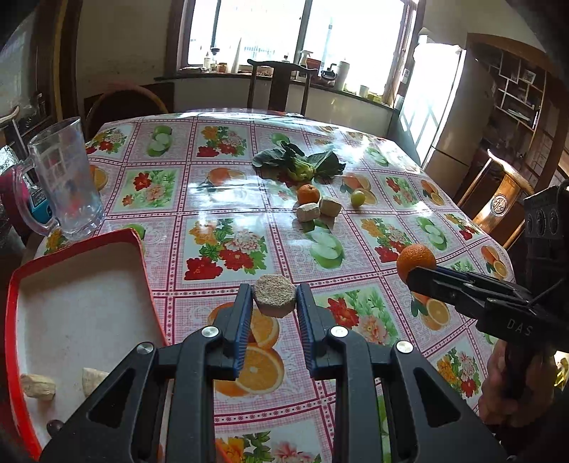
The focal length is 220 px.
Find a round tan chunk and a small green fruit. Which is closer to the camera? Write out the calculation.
Round tan chunk: at (274, 294), depth ≈ 11.2 cm
Small green fruit: at (358, 198), depth ≈ 34.7 cm
Depths: 11.2 < 34.7
Closer to the camera: round tan chunk
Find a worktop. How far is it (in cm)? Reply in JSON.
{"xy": [221, 213], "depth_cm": 29.0}
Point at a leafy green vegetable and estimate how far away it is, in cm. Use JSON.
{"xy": [298, 164], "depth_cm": 35.7}
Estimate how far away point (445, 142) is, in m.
1.060
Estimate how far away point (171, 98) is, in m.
1.218
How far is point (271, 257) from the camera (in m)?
0.251
